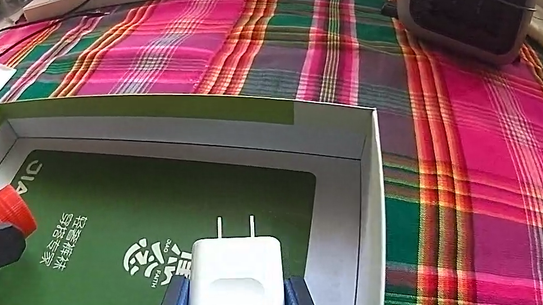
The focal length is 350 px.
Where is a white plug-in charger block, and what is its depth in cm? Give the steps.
Pixel: (236, 294)
Edge pixels: (189, 291), (283, 286)
Span in pixels = √((283 - 189)² + (291 - 286)²) = 94 px
Physical span ≈ 3.1 cm
Distance = focal length × physical span / span in pixels = 350 × 3.1 / 94 = 11.5 cm
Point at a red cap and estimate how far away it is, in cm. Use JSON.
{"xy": [5, 205], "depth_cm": 14.1}
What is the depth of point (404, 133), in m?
0.184
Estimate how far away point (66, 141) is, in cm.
20.9
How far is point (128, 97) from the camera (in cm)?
17.3
